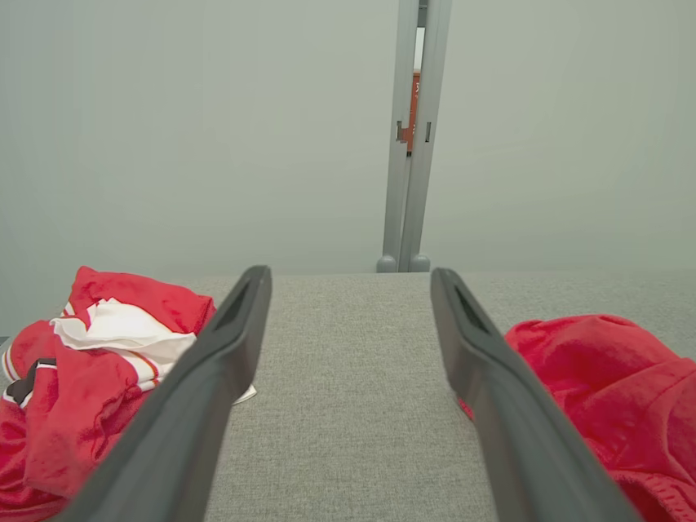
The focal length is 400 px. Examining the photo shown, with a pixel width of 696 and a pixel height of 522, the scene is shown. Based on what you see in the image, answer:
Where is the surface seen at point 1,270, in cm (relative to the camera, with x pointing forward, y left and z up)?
(72.3, 66.5, -1.8)

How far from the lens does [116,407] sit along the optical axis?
0.21m

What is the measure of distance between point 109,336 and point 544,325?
0.32m

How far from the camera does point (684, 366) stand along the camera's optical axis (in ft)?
0.69

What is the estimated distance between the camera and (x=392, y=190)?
0.74 m

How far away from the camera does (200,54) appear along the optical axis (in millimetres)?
607

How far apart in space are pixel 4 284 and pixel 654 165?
1284mm

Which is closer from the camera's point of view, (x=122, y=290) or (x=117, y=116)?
(x=122, y=290)

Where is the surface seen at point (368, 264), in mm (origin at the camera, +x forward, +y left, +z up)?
(802, -43, -7)

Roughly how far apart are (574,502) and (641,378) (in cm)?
21.3

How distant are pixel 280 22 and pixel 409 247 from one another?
0.46 m

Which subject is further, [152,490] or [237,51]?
[237,51]

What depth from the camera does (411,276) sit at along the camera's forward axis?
18.93 inches

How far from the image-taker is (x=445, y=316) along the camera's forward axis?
0.09m

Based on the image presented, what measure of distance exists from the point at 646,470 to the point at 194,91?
69.8 centimetres

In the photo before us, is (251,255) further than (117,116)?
Yes

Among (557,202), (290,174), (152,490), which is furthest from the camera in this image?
(557,202)

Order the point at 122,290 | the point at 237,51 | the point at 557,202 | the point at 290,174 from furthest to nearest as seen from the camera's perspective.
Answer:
the point at 557,202 > the point at 290,174 > the point at 237,51 > the point at 122,290

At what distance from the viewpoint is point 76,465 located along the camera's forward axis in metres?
0.18

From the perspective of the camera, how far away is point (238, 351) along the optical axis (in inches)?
3.09

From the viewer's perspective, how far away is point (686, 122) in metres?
0.73

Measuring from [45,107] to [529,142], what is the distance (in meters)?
0.83

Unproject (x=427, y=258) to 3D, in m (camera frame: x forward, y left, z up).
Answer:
(0.811, -0.162, 0.006)
